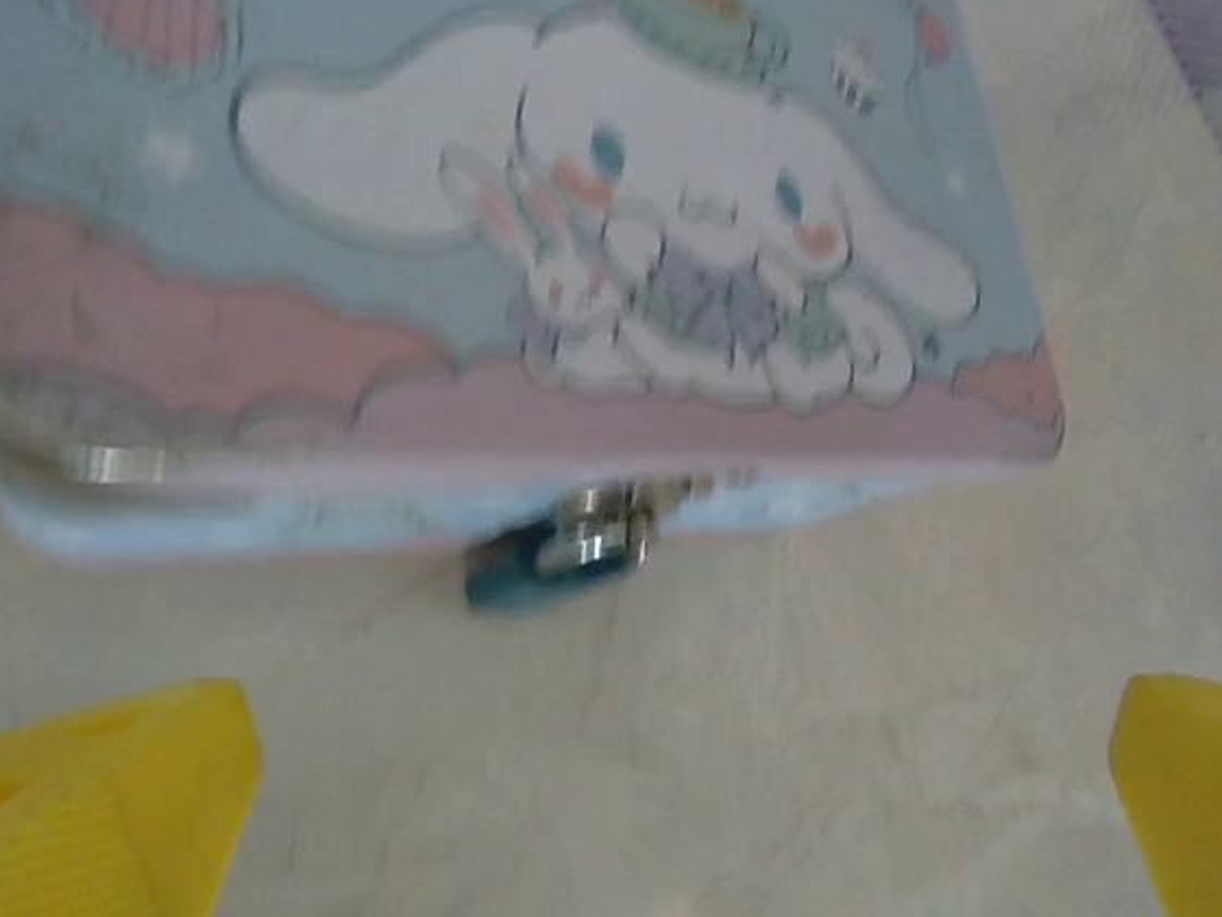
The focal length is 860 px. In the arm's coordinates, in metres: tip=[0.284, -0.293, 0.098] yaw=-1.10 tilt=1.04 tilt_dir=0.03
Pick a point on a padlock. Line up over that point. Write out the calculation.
Padlock: at (554, 556)
Where the gripper would land: (420, 756)
Gap right in the picture ≈ 0.009 m
Gap up in the picture ≈ 0.030 m
Picture right, in the arm's axes = (cos(yaw), sin(yaw)) = (cos(-1.10), sin(-1.10)) = (0.454, -0.891)
Picture up, in the arm's axes = (-sin(yaw), cos(yaw)) = (0.891, 0.454)
Move = gap right · picture right + gap up · picture up = 0.009 · (0.454, -0.891) + 0.030 · (0.891, 0.454) = (0.031, 0.006) m
Target = tip + move = (0.284, -0.293) + (0.031, 0.006) = (0.315, -0.287) m
Length of the move = √(0.031² + 0.006²) = 0.032 m
Lined up before the move (within 0.02 m)? 0.032 ≥ 0.02, so no
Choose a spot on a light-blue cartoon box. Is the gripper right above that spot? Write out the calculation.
Light-blue cartoon box: at (536, 160)
Where the gripper would land: (420, 756)
Gap right in the picture ≈ -0.021 m, after correcting for the viewing angle (in raw pixels, the point is right of the landing spot)
Gap up in the picture ≈ 0.069 m
Picture right, in the arm's axes = (cos(yaw), sin(yaw)) = (cos(-1.10), sin(-1.10)) = (0.454, -0.891)
Picture up, in the arm's axes = (-sin(yaw), cos(yaw)) = (0.891, 0.454)
Move = gap right · picture right + gap up · picture up = -0.021 · (0.454, -0.891) + 0.069 · (0.891, 0.454) = (0.052, 0.050) m
Target = tip + move = (0.284, -0.293) + (0.052, 0.050) = (0.336, -0.243) m
Length of the move = √(0.052² + 0.050²) = 0.072 m
Lined up (within 0.02 m)? 0.072 ≥ 0.02, so no
